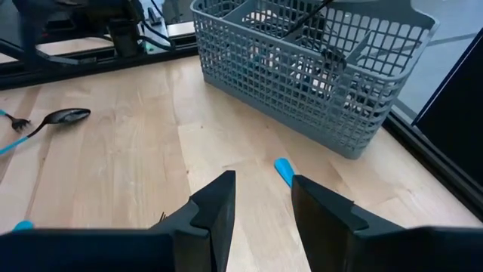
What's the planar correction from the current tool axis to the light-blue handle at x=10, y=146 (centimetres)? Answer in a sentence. You'd move 34.7 centimetres left and 7.9 centimetres down.
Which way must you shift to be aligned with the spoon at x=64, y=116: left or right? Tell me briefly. Hmm, left.
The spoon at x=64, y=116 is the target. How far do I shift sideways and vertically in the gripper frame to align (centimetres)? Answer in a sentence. Go 29.4 centimetres left and 4.7 centimetres down.
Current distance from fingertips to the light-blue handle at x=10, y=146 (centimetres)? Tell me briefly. 42.3 centimetres, roughly.
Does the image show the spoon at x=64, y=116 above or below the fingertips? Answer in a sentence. In the image, the spoon at x=64, y=116 is above the fingertips.
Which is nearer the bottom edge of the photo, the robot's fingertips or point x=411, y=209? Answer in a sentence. Point x=411, y=209 is nearer the bottom of the photo than the robot's fingertips.
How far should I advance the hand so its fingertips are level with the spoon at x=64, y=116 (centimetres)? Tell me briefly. Roughly 27.4 centimetres ahead of the tips.
